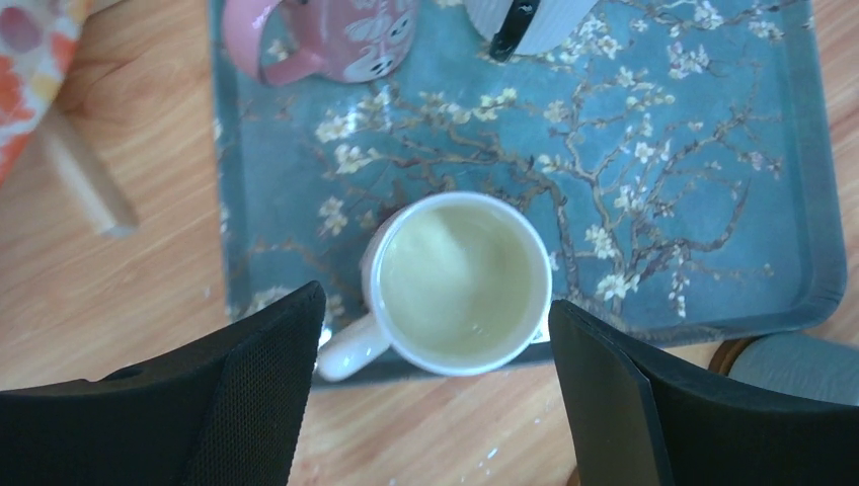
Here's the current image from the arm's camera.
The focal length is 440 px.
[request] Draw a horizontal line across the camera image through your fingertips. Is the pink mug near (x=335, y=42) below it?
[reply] no
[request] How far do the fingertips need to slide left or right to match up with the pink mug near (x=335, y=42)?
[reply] left 5.7cm
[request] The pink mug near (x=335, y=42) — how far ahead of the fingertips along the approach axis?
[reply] about 15.5cm
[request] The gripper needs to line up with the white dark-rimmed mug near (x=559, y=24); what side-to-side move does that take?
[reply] right 7.4cm
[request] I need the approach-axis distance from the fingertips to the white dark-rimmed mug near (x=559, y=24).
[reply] about 20.4cm
